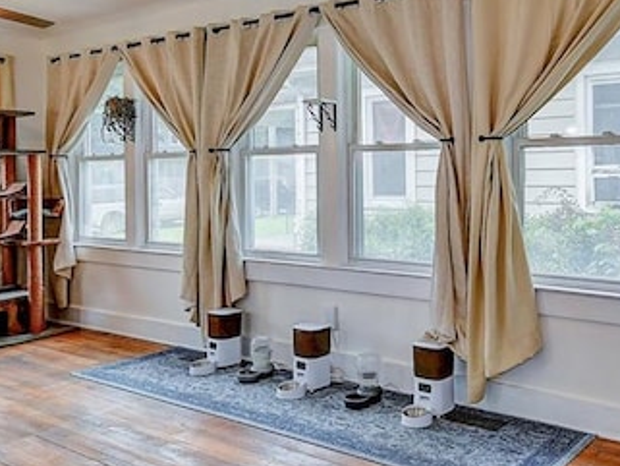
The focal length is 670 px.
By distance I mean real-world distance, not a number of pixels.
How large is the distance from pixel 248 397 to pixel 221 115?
1967mm

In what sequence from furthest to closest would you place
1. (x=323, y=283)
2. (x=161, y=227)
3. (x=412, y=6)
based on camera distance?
(x=161, y=227) → (x=323, y=283) → (x=412, y=6)

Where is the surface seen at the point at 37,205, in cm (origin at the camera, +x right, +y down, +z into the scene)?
(-223, -26, 608)

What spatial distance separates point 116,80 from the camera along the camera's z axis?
6.02 m

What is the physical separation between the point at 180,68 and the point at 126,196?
4.31ft

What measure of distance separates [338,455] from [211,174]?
2.39 m

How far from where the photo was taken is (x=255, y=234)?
5103 mm

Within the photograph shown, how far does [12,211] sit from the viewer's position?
634 centimetres

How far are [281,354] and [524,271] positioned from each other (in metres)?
2.01

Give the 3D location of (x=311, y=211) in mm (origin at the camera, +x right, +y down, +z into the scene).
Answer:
(25, -154, 4720)

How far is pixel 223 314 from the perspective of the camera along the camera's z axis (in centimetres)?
485

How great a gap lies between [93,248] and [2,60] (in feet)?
6.18

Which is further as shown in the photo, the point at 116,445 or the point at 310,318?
the point at 310,318

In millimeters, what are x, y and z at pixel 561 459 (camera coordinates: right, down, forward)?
(1164, 1046, 3069)

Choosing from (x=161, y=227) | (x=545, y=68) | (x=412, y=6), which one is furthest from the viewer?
(x=161, y=227)

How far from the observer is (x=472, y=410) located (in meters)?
3.71

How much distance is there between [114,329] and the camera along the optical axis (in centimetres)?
610

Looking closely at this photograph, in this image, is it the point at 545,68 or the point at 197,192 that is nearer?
the point at 545,68

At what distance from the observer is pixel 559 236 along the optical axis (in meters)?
3.44

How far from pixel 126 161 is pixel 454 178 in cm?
329

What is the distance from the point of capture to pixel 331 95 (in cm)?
441

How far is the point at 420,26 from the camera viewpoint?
3.74 m

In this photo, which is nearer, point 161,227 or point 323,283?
point 323,283
